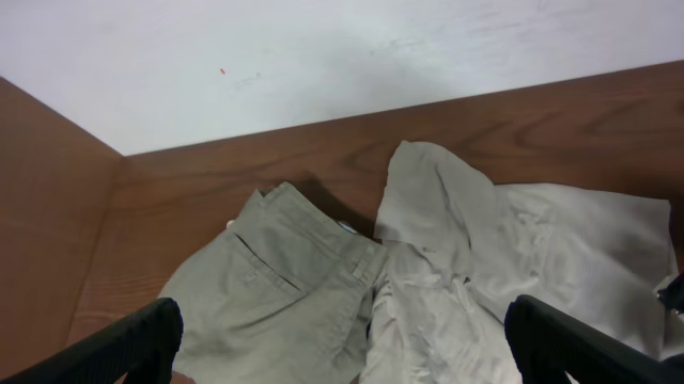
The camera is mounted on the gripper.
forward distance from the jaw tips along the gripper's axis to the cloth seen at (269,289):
26 centimeters
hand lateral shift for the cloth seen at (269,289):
9 centimeters to the left
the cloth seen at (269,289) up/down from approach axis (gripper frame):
23 centimeters down
